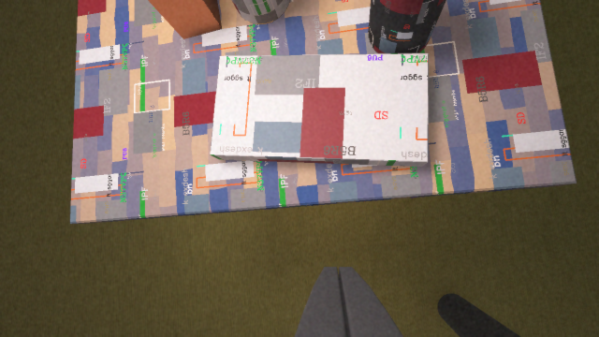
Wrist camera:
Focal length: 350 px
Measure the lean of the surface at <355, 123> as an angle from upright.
90°.

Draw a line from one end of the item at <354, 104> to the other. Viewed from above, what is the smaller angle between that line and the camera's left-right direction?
3°.

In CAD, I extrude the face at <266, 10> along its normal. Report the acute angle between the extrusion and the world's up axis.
90°.

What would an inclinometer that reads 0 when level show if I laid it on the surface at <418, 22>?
90°.

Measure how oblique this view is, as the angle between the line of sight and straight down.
12°.

